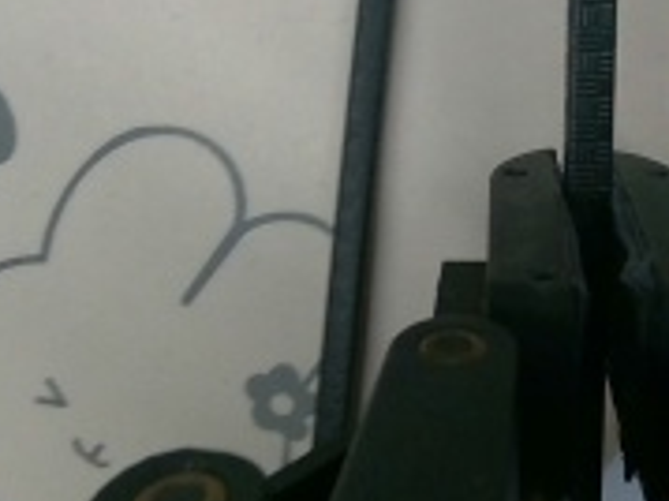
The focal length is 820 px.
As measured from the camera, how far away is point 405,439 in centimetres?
6.2

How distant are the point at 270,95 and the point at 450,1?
0.100 feet

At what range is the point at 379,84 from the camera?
0.12 meters

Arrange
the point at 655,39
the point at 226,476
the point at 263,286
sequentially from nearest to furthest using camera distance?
the point at 226,476, the point at 655,39, the point at 263,286

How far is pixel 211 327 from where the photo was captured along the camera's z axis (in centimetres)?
13.7

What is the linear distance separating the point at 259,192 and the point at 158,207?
0.02 metres

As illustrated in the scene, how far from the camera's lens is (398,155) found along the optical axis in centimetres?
12.4

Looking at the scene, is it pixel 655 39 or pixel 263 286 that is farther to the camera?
pixel 263 286

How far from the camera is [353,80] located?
12.2cm

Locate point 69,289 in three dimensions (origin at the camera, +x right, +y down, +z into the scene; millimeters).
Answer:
(-40, 6, 140)

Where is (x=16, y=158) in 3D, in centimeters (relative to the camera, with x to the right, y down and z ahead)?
(-4.8, -1.5, 13.7)

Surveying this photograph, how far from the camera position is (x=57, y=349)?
0.470 feet

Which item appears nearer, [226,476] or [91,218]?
[226,476]

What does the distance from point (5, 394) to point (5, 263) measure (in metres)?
0.02

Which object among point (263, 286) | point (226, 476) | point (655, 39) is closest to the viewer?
point (226, 476)

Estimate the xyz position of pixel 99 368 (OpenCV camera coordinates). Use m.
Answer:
(-0.036, 0.018, 0.142)

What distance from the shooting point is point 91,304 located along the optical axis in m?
0.14

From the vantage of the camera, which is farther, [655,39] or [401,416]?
[655,39]

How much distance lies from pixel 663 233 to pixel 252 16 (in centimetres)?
7.3

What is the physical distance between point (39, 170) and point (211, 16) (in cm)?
3.6

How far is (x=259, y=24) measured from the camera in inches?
4.87

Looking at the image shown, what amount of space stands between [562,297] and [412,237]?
2.14 inches

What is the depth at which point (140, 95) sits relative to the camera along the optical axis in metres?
0.13
